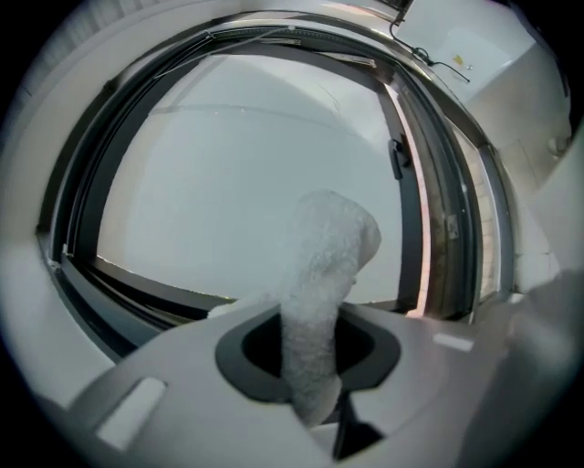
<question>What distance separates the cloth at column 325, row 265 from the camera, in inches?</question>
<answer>3.3</answer>
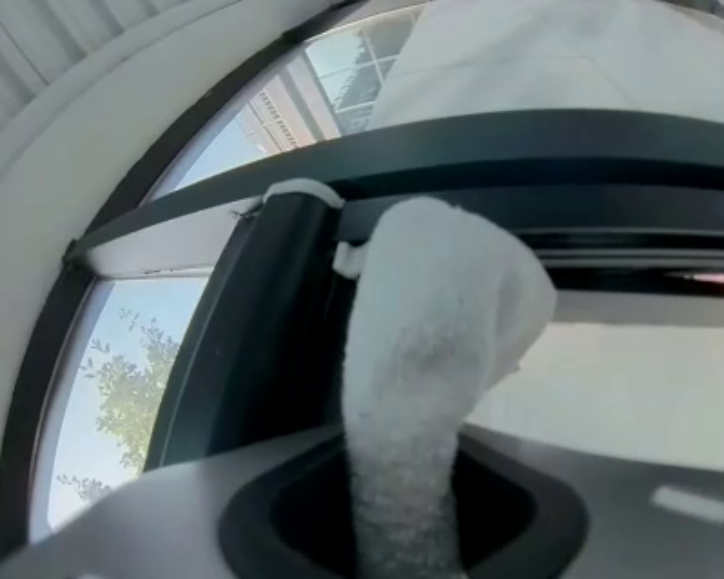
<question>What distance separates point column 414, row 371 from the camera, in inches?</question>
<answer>3.2</answer>
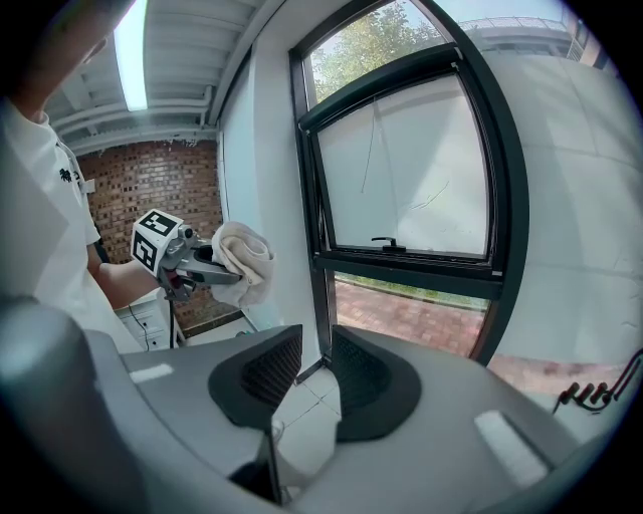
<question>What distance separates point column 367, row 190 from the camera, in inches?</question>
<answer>26.2</answer>
